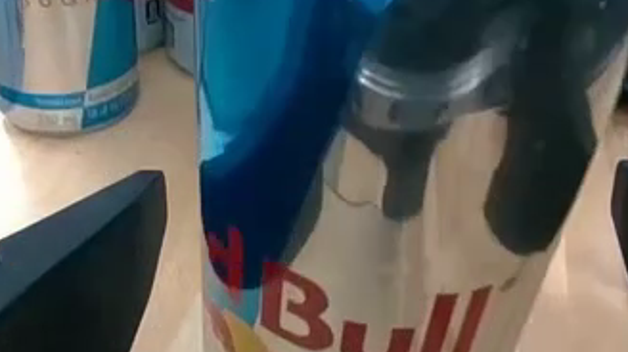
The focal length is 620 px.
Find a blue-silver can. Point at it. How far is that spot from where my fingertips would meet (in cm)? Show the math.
Where the fingertips would meet: pixel (377, 199), depth ≈ 11.0 cm
Blue-silver can: pixel (422, 106), depth ≈ 6.0 cm
Ahead = object depth - fingertip depth = 6.0 - 11.0 = -5.0 cm
Right of the fingertips ≈ 0.0 cm
Down from the fingertips ≈ -1.8 cm
Total distance = sqrt(ahead^2 + right^2 + down^2) = sqrt((-5.0)^2 + 0.0^2 + (-1.8)^2) = 5.3 cm
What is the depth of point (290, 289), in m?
0.077
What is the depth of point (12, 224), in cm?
18.8
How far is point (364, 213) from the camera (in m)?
0.068
